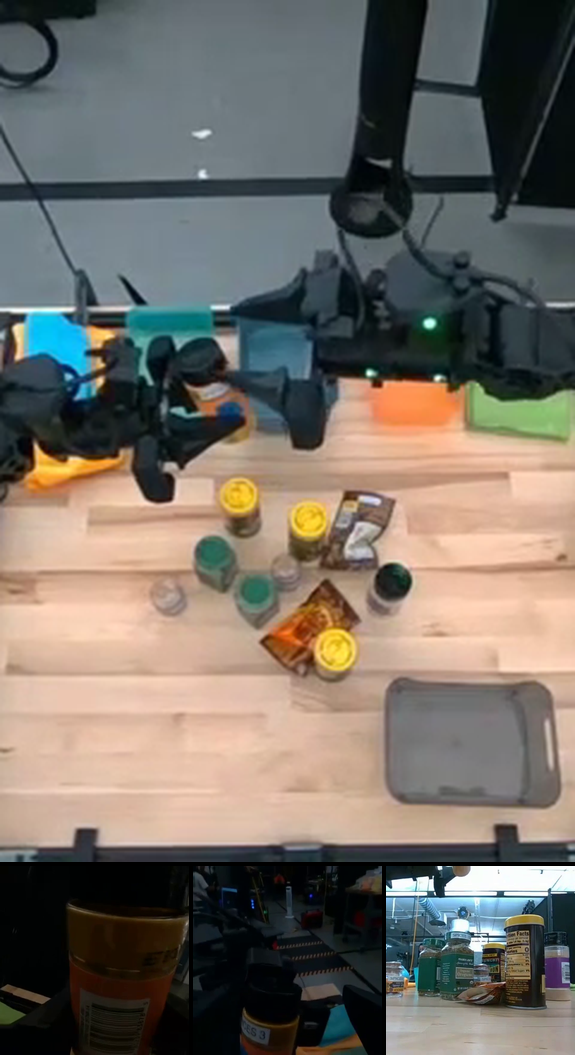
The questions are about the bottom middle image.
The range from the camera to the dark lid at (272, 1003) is 0.12 metres.
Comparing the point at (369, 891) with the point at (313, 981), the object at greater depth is the point at (369, 891).
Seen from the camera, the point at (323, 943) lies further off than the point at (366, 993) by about 3.37 metres.
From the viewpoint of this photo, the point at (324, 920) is 4.84 metres away.
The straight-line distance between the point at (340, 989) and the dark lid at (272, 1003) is 2.15 metres.
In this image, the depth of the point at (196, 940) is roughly 0.97 metres.
